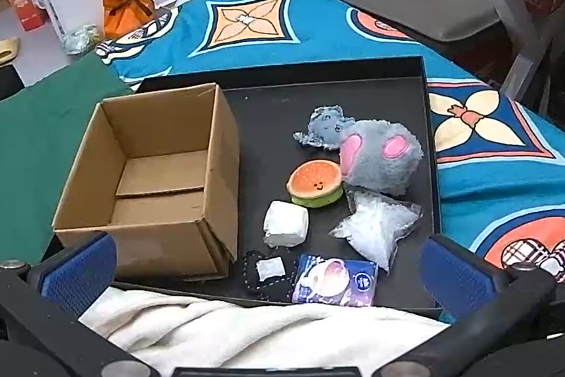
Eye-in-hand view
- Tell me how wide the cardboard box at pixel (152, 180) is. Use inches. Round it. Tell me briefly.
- The width of the cardboard box at pixel (152, 180) is 7in.
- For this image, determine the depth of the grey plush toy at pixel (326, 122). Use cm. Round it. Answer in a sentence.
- The grey plush toy at pixel (326, 122) is at a depth of 56cm.
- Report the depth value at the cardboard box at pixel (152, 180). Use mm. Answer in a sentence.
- The cardboard box at pixel (152, 180) is at a depth of 561mm.
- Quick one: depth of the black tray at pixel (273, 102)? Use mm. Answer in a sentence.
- Along the camera's viewing axis, the black tray at pixel (273, 102) is 638mm out.
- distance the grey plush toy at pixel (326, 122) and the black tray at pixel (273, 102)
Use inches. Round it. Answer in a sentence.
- The vector from the grey plush toy at pixel (326, 122) to the black tray at pixel (273, 102) has a length of 4in.
